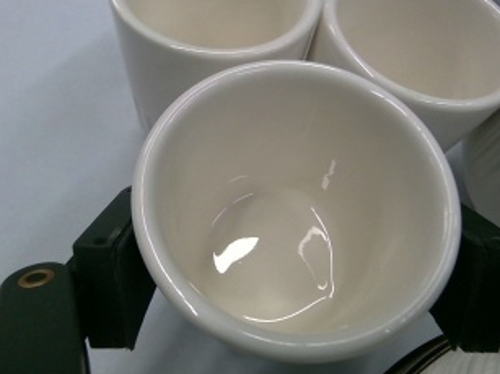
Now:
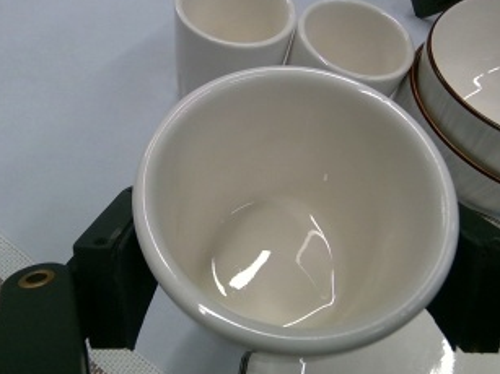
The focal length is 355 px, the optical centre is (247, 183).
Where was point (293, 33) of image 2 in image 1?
[316, 25]
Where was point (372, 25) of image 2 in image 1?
[441, 6]
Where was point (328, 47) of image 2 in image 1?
[367, 45]
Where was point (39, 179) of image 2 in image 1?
out of view
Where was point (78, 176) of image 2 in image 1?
out of view
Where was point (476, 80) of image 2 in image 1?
out of view
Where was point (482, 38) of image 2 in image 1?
out of view
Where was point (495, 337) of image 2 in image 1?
on the gripper
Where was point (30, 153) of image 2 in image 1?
out of view
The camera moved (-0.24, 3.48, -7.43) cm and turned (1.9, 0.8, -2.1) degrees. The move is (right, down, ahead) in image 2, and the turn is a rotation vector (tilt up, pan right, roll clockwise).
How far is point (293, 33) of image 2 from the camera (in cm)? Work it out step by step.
In image 1: (316, 25)
Lens distortion: small
Without the rotation = (316, 25) rotated by (-1.9, -0.8, 2.1) degrees = (315, 42)
Shift in x = 315 − 293 = 22 px
Pixels from centre = 315 − 247 = 68 px
Depth = (focal length × move right − pixels from centre × move ahead) ÷ shift = (355 × (-0.24) − 68 × (-7.43)) ÷ 22 = (-85.2 − (-505.24)) ÷ 22 = 420.04 ÷ 22 = 19.1 cm
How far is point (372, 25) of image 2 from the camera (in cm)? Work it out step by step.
In image 1: (441, 6)
Lens distortion: small
Without the rotation = (441, 6) rotated by (-1.9, -0.8, 2.1) degrees = (438, 29)
Shift in x = 438 − 372 = 66 px
Pixels from centre = 438 − 247 = 191 px
Depth = (focal length × move right − pixels from centre × move ahead) ÷ shift = (355 × (-0.24) − 191 × (-7.43)) ÷ 66 = (-85.2 − (-1419.13)) ÷ 66 = 1333.93 ÷ 66 = 20.2 cm
